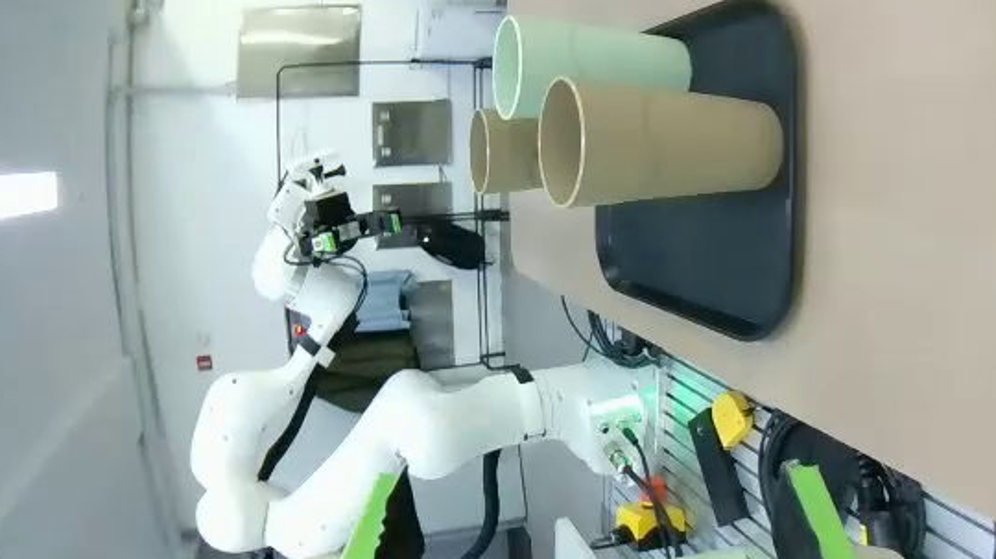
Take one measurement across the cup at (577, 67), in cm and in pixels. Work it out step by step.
True size ~ 17.3 cm
Edges: (493, 67), (690, 67)
Size in pixels = 690 - 493 = 197 px
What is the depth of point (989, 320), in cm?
30.7
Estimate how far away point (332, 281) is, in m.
0.993
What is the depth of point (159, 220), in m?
3.749
